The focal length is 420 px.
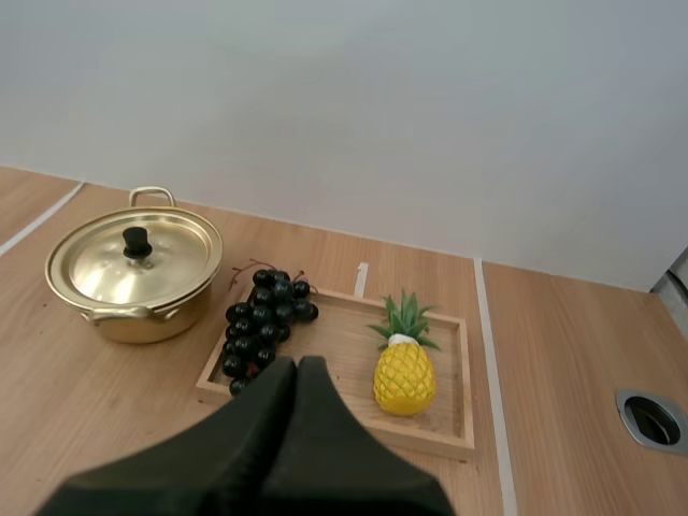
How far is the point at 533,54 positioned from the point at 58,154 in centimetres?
66.2

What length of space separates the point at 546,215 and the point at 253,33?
43.3cm

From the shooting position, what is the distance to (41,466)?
1.116 feet

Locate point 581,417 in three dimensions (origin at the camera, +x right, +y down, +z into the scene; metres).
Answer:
(0.249, 0.165, 0.438)

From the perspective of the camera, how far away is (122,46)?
1.641 feet

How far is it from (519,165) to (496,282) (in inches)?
6.50

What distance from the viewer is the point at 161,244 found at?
0.45 metres

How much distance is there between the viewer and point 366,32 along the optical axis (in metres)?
0.45

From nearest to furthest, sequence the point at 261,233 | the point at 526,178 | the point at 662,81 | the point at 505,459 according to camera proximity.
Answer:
the point at 505,459
the point at 662,81
the point at 526,178
the point at 261,233

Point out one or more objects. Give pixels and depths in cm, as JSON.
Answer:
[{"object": "small yellow pineapple", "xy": [403, 369], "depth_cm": 37.9}]

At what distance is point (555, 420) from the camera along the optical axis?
43.1 centimetres

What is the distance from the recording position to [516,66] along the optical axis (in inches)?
17.58

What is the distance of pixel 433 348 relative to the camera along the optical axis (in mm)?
473

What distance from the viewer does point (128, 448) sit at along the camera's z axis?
0.36 m

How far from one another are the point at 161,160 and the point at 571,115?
540 mm

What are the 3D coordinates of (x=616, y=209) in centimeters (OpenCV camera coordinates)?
(35.1, -6.9, 53.8)

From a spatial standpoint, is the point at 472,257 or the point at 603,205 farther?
the point at 472,257
